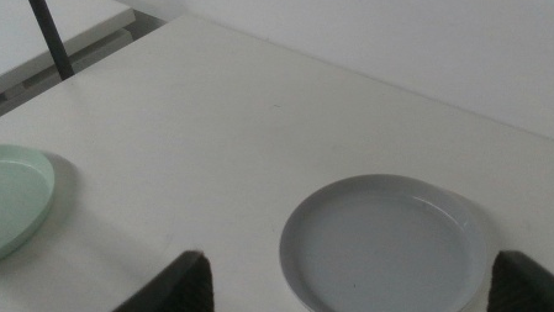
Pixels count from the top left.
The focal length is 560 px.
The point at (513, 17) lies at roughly 22.3 inches from the camera.
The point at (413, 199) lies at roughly 21.6 inches from the camera.
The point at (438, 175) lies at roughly 22.8 inches from the camera.
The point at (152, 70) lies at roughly 30.8 inches from the camera.
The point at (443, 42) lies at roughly 25.1 inches from the camera.
